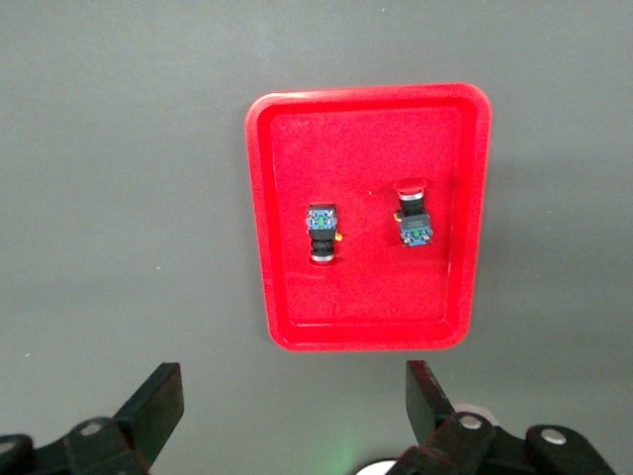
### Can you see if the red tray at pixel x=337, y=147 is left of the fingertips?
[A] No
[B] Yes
A

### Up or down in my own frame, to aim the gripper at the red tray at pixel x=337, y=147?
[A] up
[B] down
A

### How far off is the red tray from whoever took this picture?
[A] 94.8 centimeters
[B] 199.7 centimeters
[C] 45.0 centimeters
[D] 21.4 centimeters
C

